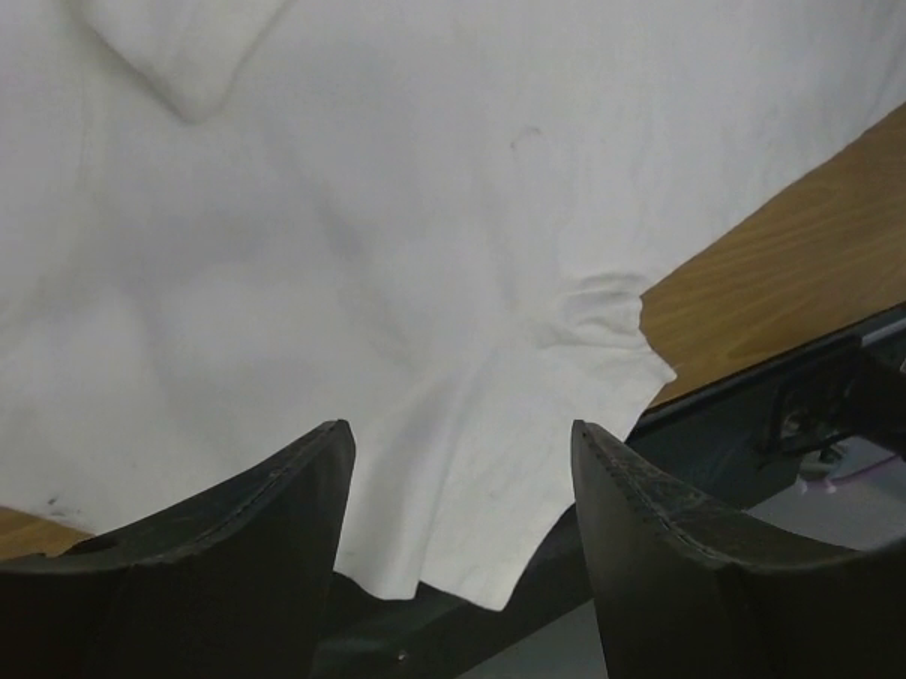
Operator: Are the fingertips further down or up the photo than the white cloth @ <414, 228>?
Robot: In the photo, the fingertips appear further down.
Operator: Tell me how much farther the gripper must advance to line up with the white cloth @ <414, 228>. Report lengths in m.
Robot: Around 0.110 metres forward.
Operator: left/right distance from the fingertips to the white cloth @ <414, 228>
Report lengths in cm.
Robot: Close to 2.2 centimetres left.
